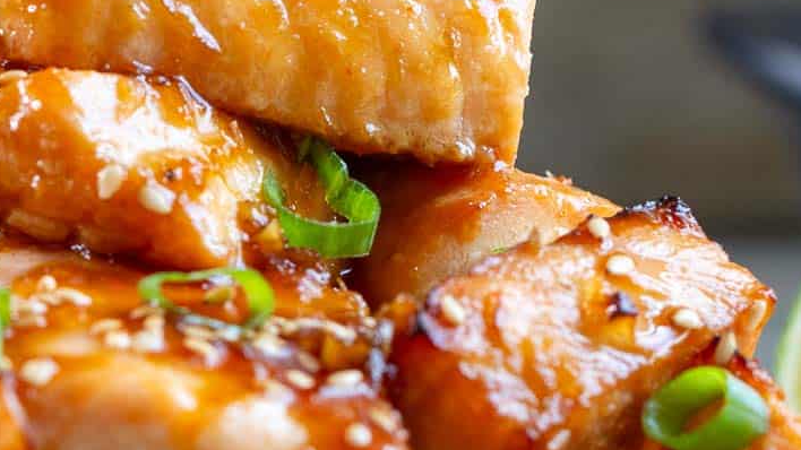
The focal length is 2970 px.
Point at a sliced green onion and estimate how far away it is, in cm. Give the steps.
Pixel: (212, 276)
Endpoints: (137, 286), (273, 301)
Span in pixels = sqrt((273 - 137)^2 + (301 - 286)^2) = 137 px
Real span: about 1.1 cm
Distance from the camera = focal length * real span / span in pixels = 2970 * 1.1 / 137 = 23.8 cm
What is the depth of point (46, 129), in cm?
23.8
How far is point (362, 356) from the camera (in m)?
0.23
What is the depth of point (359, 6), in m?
0.25
